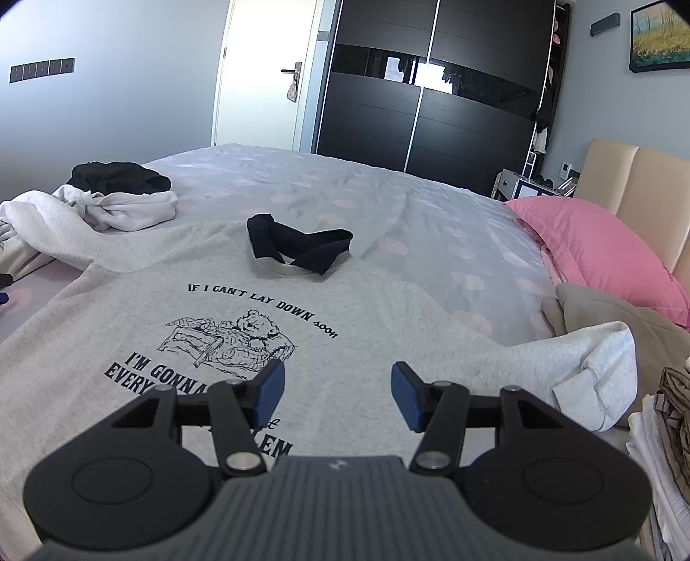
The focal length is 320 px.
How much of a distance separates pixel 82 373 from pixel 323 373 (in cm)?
26.8

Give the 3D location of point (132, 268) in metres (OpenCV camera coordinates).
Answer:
(-0.307, -0.036, 0.413)

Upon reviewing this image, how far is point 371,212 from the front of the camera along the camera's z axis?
0.853 metres

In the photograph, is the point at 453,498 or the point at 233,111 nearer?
the point at 453,498

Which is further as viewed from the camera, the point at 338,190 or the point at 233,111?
the point at 233,111

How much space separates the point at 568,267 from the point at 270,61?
8.062 ft

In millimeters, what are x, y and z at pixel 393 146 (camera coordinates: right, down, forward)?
(395, -1075, 2213)

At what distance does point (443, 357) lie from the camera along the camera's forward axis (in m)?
0.390

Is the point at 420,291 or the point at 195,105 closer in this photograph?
the point at 420,291

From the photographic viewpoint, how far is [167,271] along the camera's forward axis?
431mm

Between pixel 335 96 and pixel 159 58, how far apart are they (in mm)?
1336

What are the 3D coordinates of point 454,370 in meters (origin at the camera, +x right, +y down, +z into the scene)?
(0.124, 0.084, 0.328)

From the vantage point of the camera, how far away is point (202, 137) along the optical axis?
228.8cm

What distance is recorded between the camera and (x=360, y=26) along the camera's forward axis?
180.3 centimetres

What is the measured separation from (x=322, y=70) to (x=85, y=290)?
2.340m

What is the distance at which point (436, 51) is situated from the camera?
1768 millimetres

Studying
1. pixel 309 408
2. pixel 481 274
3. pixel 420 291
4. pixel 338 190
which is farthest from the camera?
pixel 338 190

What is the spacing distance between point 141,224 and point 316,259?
0.378 meters

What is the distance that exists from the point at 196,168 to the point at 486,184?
1979 mm

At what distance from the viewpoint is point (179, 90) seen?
1812 millimetres

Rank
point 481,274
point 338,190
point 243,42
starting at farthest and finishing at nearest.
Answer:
point 243,42 > point 338,190 > point 481,274

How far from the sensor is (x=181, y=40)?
61.68 inches

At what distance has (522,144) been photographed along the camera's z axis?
1928 mm
